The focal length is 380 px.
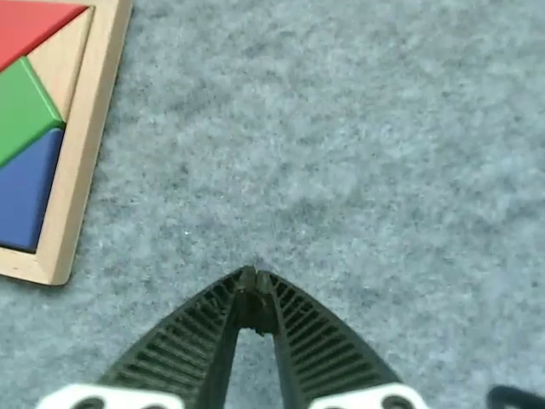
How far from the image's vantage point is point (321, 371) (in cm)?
8.3

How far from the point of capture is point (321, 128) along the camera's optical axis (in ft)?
0.456

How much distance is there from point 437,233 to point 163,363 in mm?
92

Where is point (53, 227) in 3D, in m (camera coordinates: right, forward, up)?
(-0.087, 0.147, -0.009)

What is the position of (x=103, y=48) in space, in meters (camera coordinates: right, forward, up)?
(-0.070, 0.150, 0.061)

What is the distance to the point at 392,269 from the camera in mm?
129

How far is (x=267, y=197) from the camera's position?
0.139 meters

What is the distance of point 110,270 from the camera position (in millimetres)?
145

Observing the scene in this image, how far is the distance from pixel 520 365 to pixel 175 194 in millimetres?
128

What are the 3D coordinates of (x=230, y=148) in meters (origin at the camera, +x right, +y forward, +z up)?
(-0.019, 0.144, 0.021)

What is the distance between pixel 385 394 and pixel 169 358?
0.046 m

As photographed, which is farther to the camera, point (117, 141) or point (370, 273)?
point (117, 141)

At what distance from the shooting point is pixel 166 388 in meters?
0.078

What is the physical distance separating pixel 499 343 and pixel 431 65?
95 millimetres

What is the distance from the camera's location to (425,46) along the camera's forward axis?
13.7cm

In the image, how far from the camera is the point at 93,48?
0.151m

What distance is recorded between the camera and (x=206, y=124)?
147 mm

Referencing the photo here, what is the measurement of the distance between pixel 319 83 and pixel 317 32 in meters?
0.020

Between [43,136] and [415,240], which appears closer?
[415,240]

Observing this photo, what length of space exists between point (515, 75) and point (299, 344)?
115 mm
